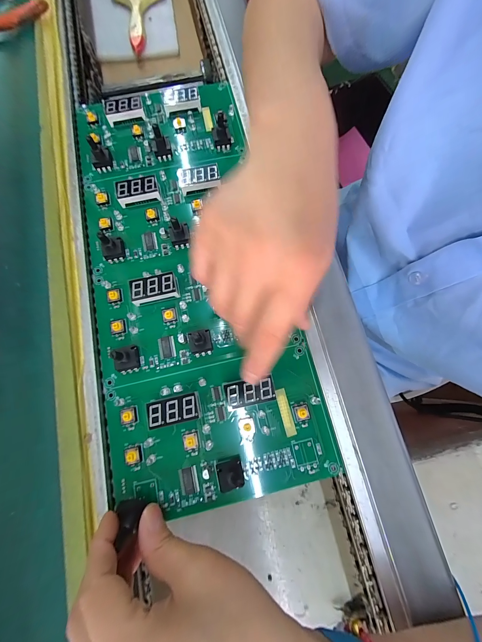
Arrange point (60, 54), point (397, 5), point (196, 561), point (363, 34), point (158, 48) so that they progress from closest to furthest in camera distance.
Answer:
1. point (196, 561)
2. point (397, 5)
3. point (363, 34)
4. point (60, 54)
5. point (158, 48)

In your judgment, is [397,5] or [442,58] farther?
[397,5]

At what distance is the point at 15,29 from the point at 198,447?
48.8 cm

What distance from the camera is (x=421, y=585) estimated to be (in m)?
0.164

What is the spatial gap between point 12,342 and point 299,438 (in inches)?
9.86

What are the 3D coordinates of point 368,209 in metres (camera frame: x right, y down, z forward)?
(0.107, -0.094, 0.211)

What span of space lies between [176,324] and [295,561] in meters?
0.277

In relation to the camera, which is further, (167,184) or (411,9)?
(167,184)

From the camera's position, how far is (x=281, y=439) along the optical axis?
192 mm

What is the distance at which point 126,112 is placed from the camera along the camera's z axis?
0.836ft

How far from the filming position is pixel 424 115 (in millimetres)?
157

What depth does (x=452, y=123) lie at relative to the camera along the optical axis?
0.154 m

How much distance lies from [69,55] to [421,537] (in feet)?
1.886

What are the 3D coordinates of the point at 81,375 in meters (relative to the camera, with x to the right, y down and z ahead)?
(-0.125, 0.043, 0.196)

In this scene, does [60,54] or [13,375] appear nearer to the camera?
[13,375]

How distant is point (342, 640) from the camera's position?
0.431 ft

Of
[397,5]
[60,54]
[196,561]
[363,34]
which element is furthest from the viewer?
[60,54]

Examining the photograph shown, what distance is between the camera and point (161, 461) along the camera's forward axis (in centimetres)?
18.7

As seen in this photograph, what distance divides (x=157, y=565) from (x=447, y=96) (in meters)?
0.322

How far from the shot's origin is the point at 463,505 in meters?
0.389

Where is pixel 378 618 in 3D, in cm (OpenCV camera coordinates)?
(9.4, 20.2, 17.0)

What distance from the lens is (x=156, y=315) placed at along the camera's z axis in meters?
0.215

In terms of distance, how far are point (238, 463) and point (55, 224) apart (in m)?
0.250
